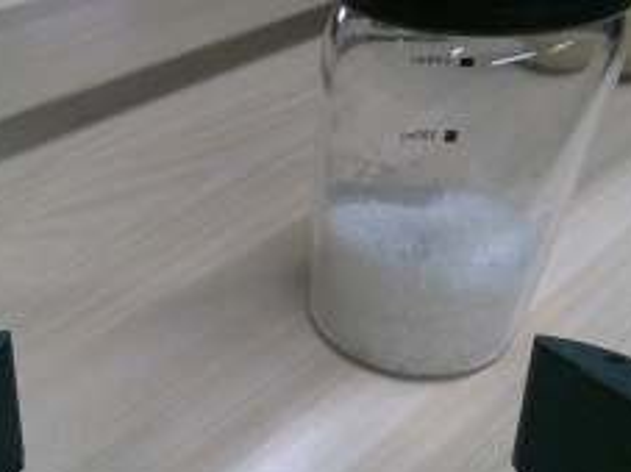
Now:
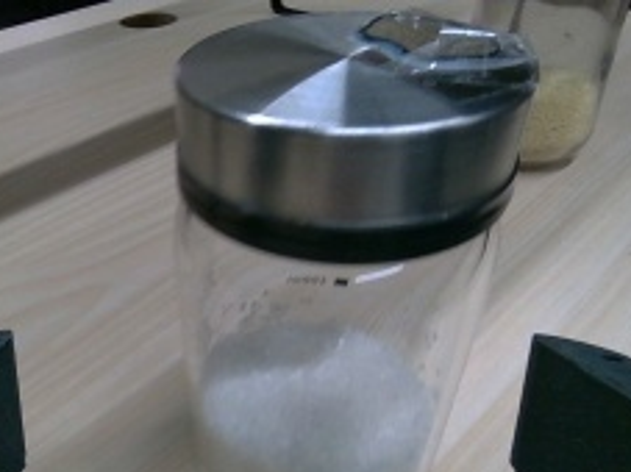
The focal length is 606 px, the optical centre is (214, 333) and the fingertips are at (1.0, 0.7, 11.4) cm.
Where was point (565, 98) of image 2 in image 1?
out of view
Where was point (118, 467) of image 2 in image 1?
[234, 306]
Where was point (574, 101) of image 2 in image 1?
out of view
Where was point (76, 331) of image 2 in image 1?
[187, 204]
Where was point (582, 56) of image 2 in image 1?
out of view
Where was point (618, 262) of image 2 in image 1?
out of view
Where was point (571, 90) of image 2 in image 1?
out of view
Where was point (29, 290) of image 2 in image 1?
[139, 173]
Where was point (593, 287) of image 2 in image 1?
out of view
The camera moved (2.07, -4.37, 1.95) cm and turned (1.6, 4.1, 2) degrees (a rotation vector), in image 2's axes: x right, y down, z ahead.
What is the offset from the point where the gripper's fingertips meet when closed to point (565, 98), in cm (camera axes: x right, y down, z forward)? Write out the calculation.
Match in image 1: out of view, so can't triangulate
Depth by eye: about 26.3 cm
Right of the camera: about 15.4 cm
Down from the camera: about -10.4 cm
From the fingertips = (right, down, depth) - fingertips = (15.4, -10.4, 26.3) - (1.0, 0.7, 11.4) = (14.4, -11.1, 14.9) cm
Between the fingers? no
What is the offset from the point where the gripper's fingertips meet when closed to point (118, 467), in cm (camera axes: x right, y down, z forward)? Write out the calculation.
Match in image 1: (234, 306)
Lens distortion: small
With the camera's turn undone = (234, 306) rotated by (-1.6, -4.1, -2) degrees = (190, 323)
Disparity in y = 323 - 467 = -144 px
Pixels from centre = 323 - 333 = -10 px
Depth = (focal length * move down - pixels from centre * move ahead) / disparity = (606 * (-4.37) - (-10) * 1.95) / (-144) = (-2648.22 - (-19.5)) / (-144) = -2628.72 / (-144) = 18.3 cm
Right of the camera = (x - centre x) * depth / focal length = (118 - 214) * 18.3 / 606 = -2.9 cm
Down from the camera = (y - centre y) * depth / focal length = (467 - 333) * 18.3 / 606 = 4.0 cm
From the fingertips = (right, down, depth) - fingertips = (-2.9, 4.0, 18.3) - (1.0, 0.7, 11.4) = (-3.9, 3.3, 6.9) cm
Between the fingers? no
